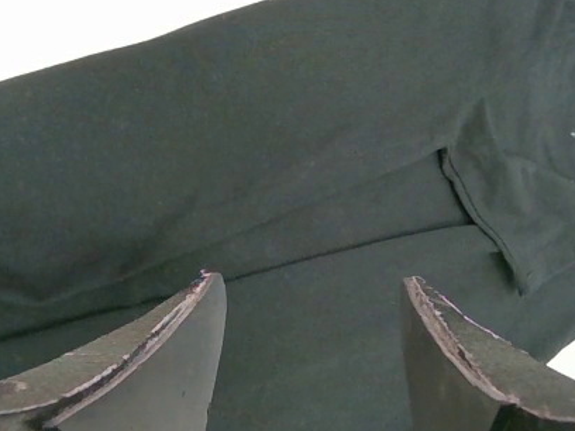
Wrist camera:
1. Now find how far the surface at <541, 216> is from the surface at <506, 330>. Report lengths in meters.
From the surface at <506, 330> to the surface at <541, 216> it is 0.083 m.
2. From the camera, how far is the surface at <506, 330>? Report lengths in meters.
The surface at <506, 330> has a depth from the camera of 0.365 m.
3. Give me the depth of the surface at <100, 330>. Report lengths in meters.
The surface at <100, 330> has a depth from the camera of 0.227 m.
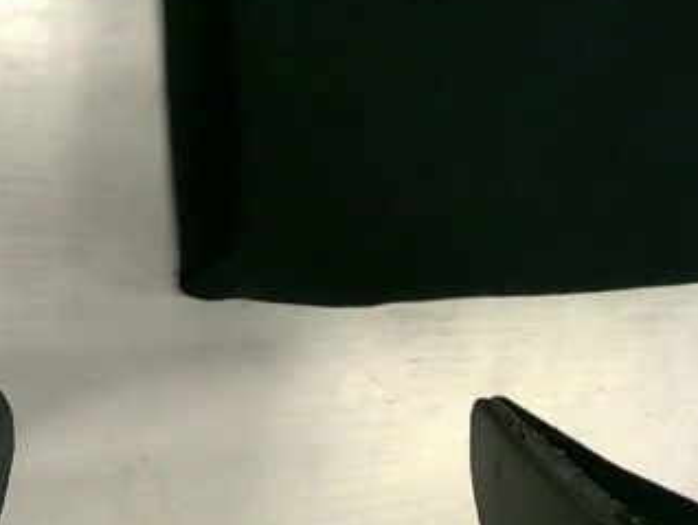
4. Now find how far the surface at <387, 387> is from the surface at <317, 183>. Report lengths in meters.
From the surface at <317, 183> to the surface at <387, 387> it is 0.060 m.
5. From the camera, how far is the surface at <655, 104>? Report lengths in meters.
The surface at <655, 104> has a depth from the camera of 0.254 m.
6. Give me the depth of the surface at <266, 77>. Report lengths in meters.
The surface at <266, 77> has a depth from the camera of 0.192 m.
